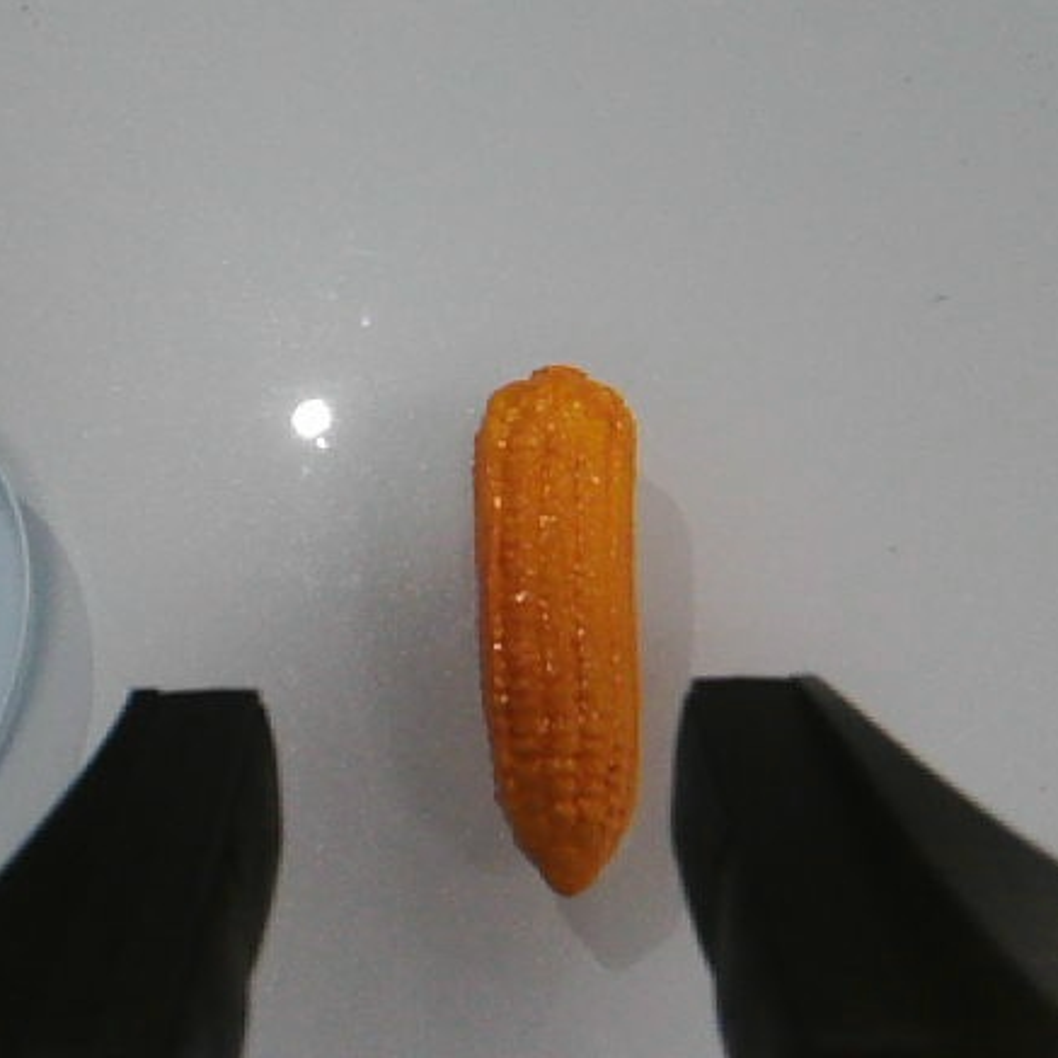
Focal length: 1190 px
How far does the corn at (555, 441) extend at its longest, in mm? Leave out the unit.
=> 138
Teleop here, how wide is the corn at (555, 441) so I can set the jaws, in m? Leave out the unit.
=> 0.040
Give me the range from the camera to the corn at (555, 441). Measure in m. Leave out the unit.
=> 0.320
